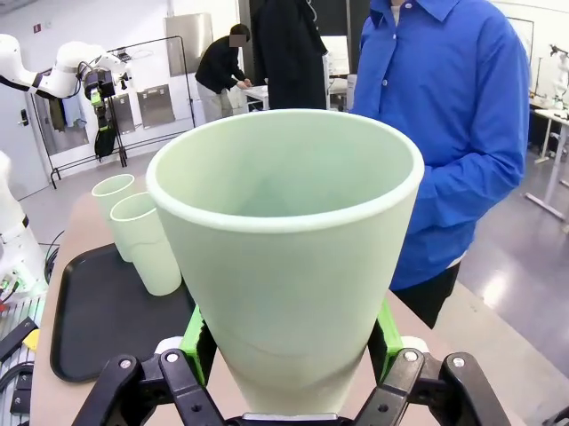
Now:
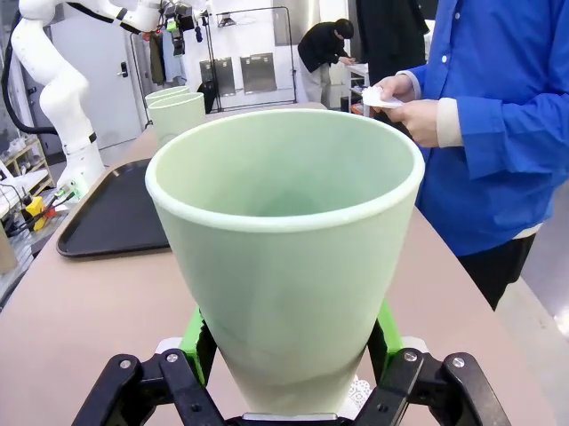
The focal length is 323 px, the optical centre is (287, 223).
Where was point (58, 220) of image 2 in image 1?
[8, 314]
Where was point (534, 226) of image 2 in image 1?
[462, 254]
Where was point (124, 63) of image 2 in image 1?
[23, 110]
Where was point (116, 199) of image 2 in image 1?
[86, 302]
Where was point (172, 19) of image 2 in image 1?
[96, 90]
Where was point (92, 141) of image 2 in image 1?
[26, 226]
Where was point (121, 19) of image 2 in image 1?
[37, 87]
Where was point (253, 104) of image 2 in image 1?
[153, 138]
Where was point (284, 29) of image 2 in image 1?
[179, 59]
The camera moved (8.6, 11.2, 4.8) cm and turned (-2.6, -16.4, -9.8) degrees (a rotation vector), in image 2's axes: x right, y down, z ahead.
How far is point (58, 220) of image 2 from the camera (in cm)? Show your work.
Match in image 1: (8, 314)
Lens distortion: too large to triangulate
Depth by eye ≈ 80.1 cm
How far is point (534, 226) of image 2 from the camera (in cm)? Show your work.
Match in image 1: (462, 254)
Lens distortion: too large to triangulate
Depth by eye ≈ 44.9 cm
